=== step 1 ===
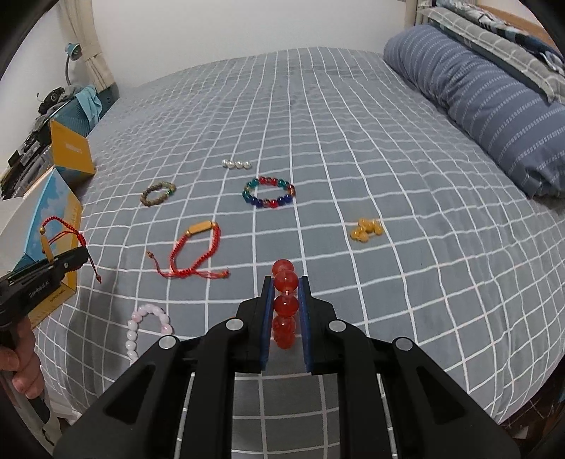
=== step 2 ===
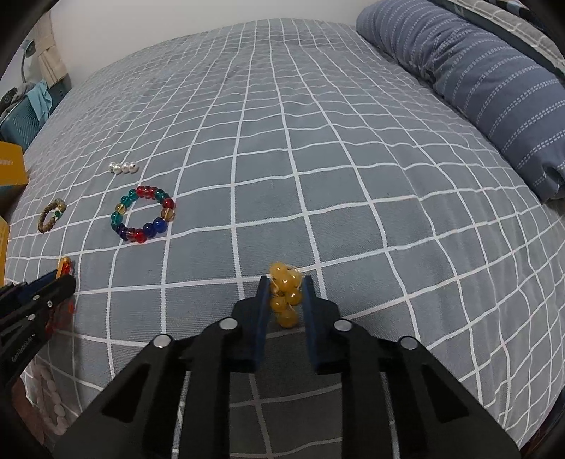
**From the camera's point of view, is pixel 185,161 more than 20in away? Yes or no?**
No.

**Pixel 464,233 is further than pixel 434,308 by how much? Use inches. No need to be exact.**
1in.

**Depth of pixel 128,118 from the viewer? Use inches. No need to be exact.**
11in.

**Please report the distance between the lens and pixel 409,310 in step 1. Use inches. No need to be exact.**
7in.

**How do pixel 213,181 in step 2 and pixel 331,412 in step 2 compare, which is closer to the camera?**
Pixel 331,412 in step 2.

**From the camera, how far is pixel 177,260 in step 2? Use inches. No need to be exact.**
5in.

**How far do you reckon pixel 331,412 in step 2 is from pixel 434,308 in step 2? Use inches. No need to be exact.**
4in.

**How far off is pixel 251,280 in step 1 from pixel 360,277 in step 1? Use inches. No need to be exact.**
4in.

